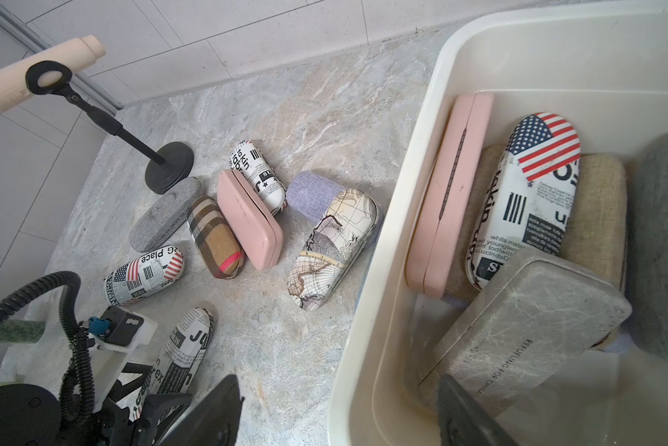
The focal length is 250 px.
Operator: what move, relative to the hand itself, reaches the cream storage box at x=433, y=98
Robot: right: 7.2 centimetres, up: 9.2 centimetres, forward: 15.2 centimetres
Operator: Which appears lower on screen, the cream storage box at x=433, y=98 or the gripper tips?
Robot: the gripper tips
